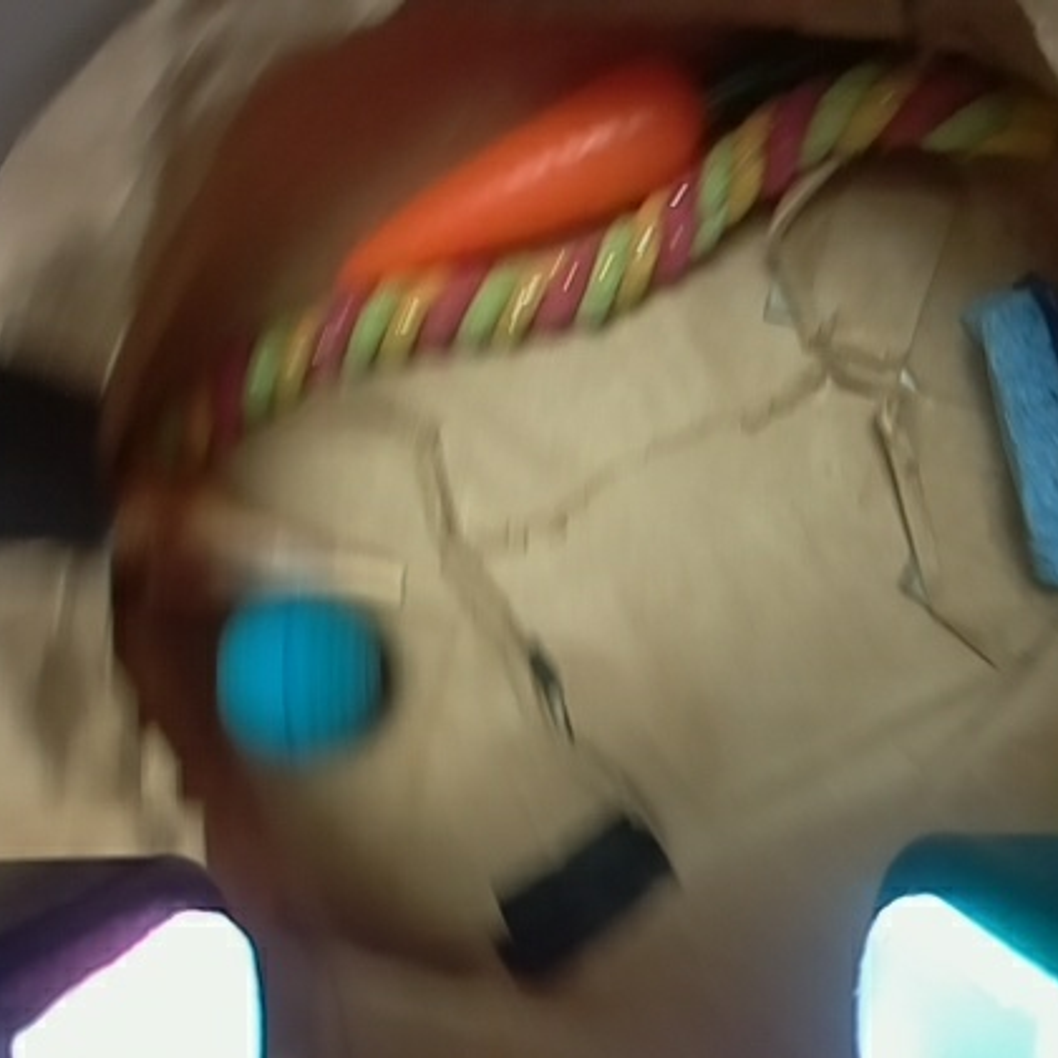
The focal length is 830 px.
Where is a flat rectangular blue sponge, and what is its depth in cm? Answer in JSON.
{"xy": [1046, 432], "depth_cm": 17.4}
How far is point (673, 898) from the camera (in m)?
0.210
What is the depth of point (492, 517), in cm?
21.4
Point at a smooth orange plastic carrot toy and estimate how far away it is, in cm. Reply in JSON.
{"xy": [530, 164], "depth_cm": 18.7}
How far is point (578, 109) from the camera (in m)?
0.183
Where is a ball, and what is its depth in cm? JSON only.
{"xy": [301, 676], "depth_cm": 19.0}
